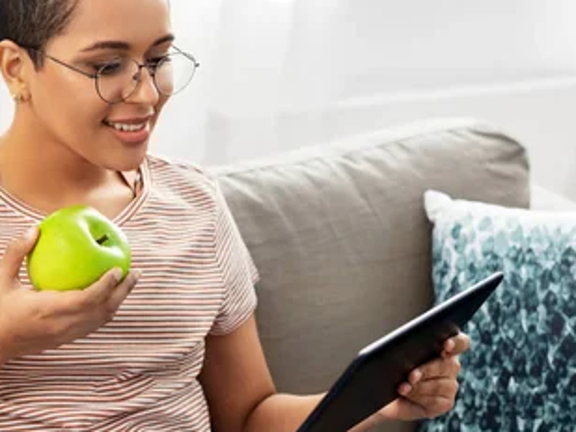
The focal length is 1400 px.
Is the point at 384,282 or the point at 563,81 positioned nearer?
the point at 384,282

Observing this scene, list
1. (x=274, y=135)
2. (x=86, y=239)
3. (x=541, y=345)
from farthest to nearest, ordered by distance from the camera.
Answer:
1. (x=274, y=135)
2. (x=541, y=345)
3. (x=86, y=239)

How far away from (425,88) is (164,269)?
1.19 meters

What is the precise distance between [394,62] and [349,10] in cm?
14

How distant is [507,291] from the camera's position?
177 cm

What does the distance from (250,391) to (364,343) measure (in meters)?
0.23

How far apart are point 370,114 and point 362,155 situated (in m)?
0.61

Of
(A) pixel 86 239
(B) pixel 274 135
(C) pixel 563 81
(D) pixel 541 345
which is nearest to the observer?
(A) pixel 86 239

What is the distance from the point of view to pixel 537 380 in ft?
5.74

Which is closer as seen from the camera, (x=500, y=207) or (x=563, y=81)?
(x=500, y=207)

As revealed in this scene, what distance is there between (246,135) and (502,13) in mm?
662

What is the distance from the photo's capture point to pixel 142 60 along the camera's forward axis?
1.41 metres

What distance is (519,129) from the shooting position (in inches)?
108

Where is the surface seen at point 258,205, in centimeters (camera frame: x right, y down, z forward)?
(-4, -1, 178)

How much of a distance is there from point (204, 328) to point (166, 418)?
0.11m

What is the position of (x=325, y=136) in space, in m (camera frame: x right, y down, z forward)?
(0.06, -0.14, 2.42)

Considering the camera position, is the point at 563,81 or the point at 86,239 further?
the point at 563,81

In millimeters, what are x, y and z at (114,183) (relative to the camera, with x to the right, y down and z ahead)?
(-195, -37, 1567)

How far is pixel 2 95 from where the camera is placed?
199 cm

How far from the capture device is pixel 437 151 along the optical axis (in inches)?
76.9

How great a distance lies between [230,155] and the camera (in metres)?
2.26

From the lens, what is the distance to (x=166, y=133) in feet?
7.08

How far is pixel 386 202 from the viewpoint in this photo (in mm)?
1874
